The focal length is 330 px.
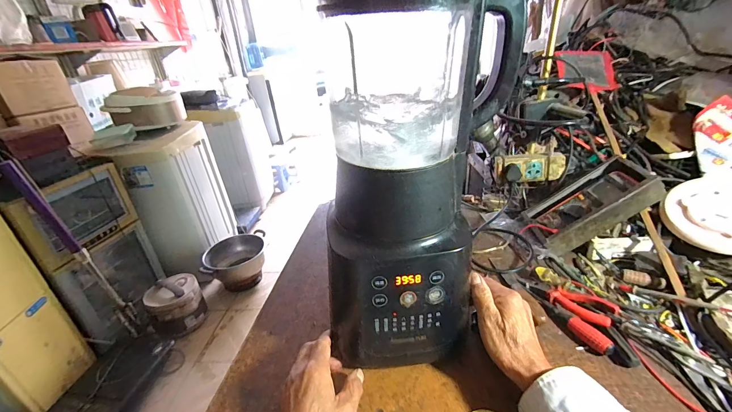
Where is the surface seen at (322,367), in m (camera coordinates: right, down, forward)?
(-0.049, 0.181, 0.369)

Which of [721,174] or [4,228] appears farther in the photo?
[4,228]

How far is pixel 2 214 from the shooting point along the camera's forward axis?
3.424 feet

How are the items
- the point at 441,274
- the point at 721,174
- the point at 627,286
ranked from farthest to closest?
the point at 721,174, the point at 627,286, the point at 441,274

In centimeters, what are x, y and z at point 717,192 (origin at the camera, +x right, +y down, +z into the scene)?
(61.4, -2.4, 57.5)

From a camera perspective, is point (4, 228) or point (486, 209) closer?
point (486, 209)

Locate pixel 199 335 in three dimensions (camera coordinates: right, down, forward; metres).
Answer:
(-0.761, 0.592, 1.504)

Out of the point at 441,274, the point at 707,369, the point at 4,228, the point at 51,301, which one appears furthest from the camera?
the point at 51,301

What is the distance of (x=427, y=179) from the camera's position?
0.336 meters

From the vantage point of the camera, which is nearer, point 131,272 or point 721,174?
point 721,174

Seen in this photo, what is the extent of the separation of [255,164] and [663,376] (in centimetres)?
246.5

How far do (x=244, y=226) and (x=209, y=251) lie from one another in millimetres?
555

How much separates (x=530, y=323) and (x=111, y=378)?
1.515 metres

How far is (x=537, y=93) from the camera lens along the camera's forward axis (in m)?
0.680

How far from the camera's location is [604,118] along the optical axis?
756 millimetres

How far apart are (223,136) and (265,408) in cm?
219.0

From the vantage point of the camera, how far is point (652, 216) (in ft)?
1.967

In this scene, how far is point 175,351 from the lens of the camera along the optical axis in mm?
1457

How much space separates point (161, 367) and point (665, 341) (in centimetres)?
169.3

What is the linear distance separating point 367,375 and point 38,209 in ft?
4.395

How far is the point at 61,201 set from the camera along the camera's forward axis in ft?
3.958

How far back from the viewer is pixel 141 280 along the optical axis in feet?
4.941

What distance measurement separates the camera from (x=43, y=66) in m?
1.584
